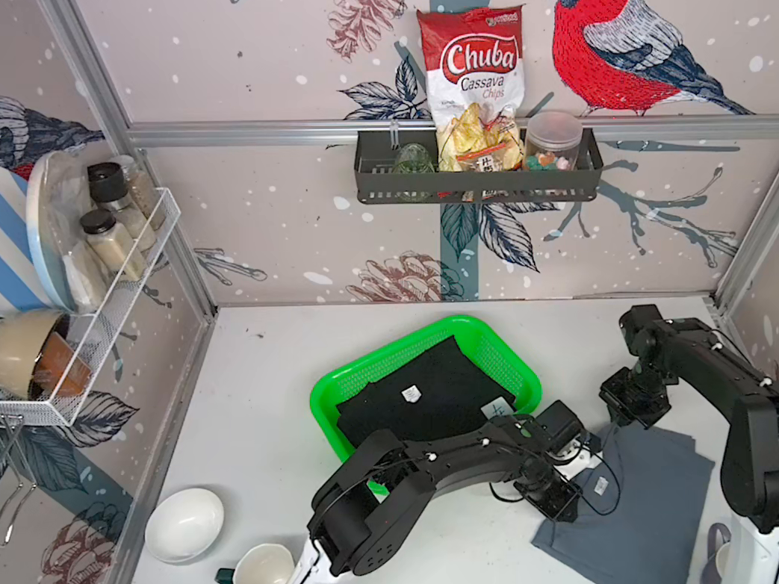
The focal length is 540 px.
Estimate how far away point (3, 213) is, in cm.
68.5
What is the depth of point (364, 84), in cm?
92.2
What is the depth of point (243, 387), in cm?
105.6
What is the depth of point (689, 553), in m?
0.87
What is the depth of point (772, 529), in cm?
56.3
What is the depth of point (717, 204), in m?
1.11
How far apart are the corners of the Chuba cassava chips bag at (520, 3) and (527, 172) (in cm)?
24.8
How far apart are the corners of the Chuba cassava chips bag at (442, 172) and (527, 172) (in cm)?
14.2
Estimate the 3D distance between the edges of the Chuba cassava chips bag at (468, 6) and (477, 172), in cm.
23.7
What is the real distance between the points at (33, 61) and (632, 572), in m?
1.16
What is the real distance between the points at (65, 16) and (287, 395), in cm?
68.9
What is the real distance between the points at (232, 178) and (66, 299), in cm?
43.7
